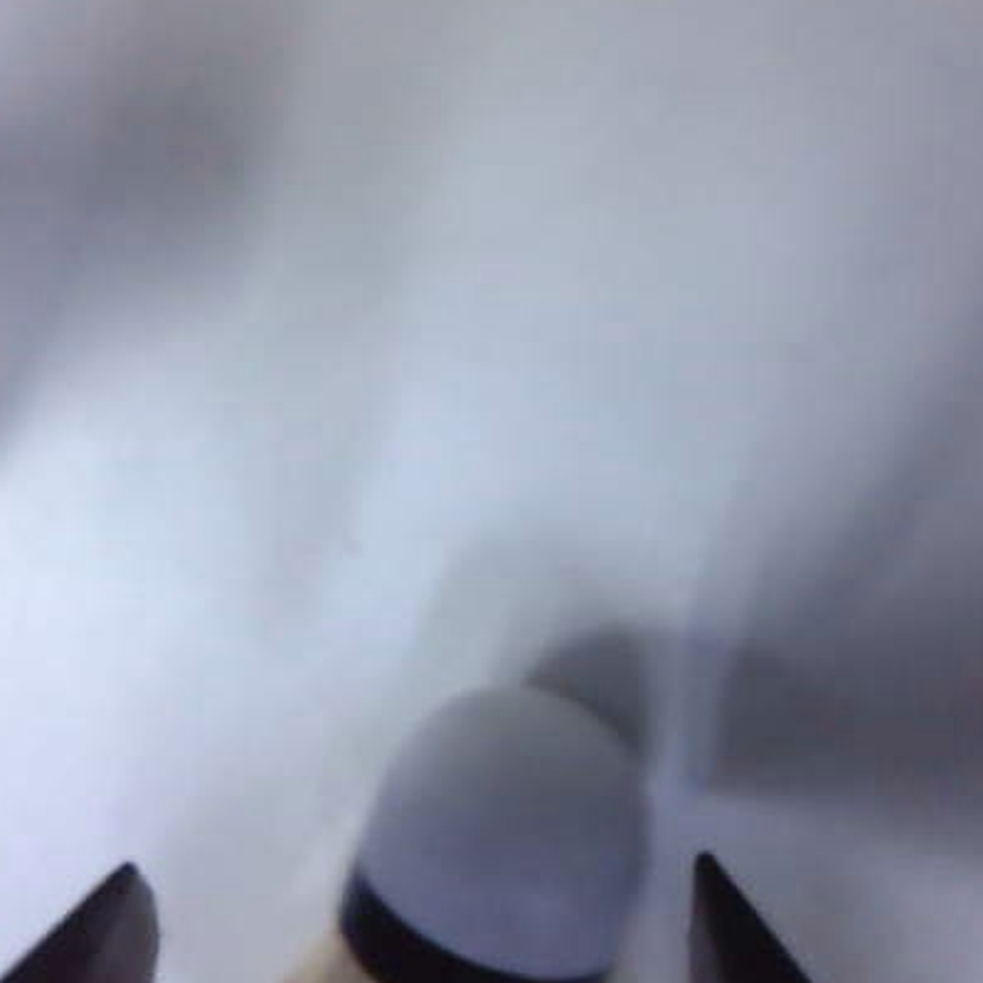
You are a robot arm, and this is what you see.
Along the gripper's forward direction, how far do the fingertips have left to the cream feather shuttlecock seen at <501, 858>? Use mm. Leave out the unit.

7

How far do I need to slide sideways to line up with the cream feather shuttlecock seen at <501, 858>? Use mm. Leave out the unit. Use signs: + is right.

+6

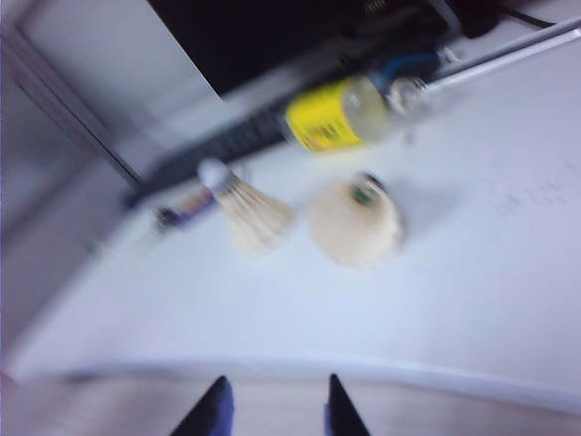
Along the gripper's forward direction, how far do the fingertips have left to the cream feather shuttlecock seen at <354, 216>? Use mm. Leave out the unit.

219

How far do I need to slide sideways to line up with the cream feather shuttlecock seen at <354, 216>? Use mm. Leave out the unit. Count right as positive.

+27

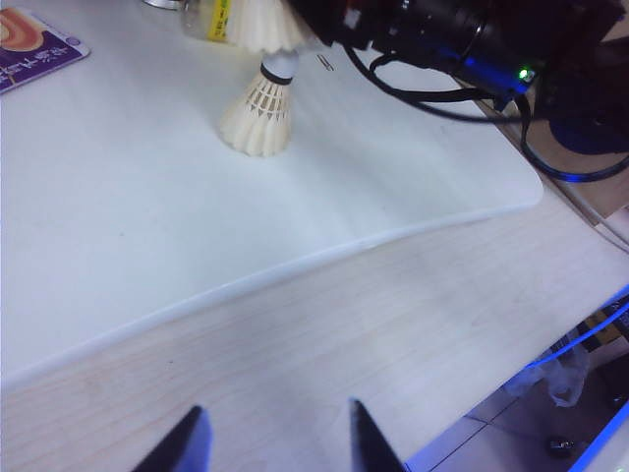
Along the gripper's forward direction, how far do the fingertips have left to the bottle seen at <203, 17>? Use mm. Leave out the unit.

408

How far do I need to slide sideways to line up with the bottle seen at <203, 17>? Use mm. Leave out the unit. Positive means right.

-108

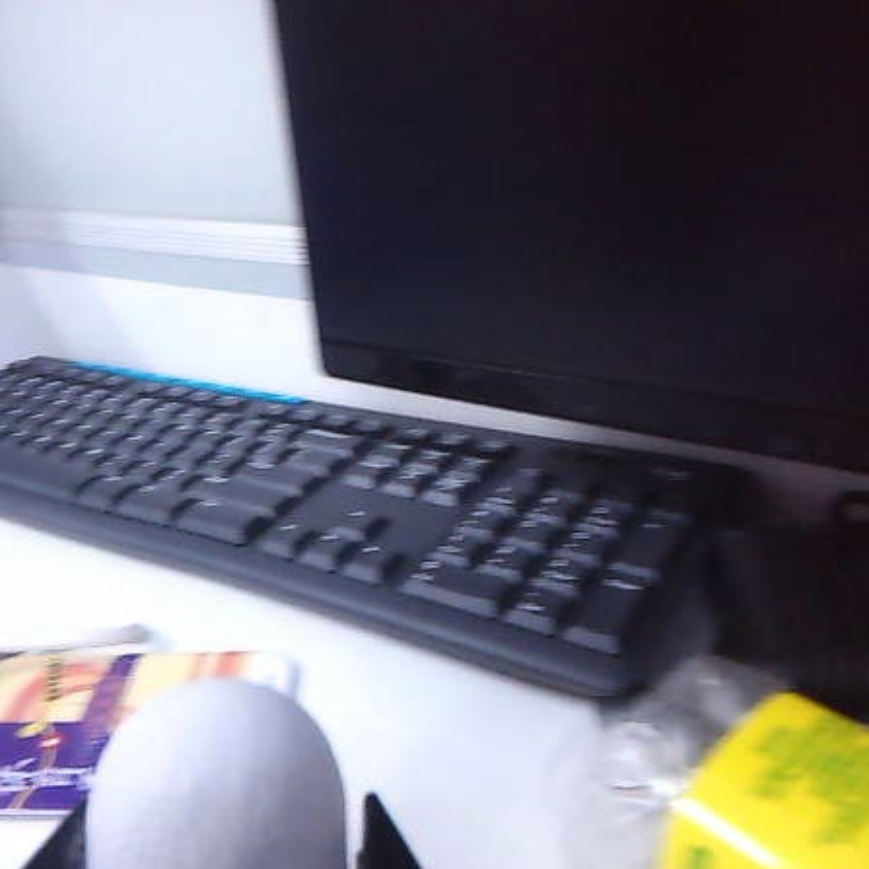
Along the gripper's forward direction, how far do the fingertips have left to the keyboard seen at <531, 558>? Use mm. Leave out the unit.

191

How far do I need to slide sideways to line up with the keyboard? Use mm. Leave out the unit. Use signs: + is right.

+80

